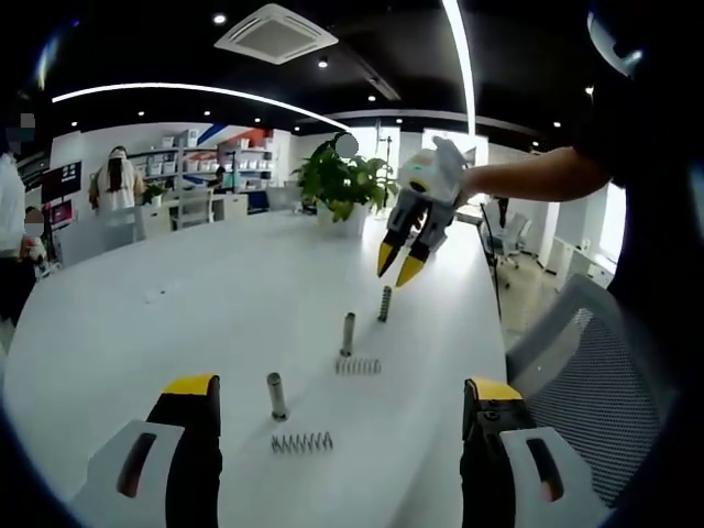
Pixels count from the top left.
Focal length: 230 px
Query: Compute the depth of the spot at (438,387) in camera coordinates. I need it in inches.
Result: Its depth is about 9.1 in.
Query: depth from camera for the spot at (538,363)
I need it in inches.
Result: It's about 8.5 in away.
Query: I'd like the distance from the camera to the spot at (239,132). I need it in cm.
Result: 450.2 cm, roughly.
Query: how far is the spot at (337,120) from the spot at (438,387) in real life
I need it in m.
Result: Around 6.719 m, point to point.
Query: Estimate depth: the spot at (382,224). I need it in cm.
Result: The depth is 113.8 cm.
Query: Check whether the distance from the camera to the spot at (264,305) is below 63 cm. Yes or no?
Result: yes
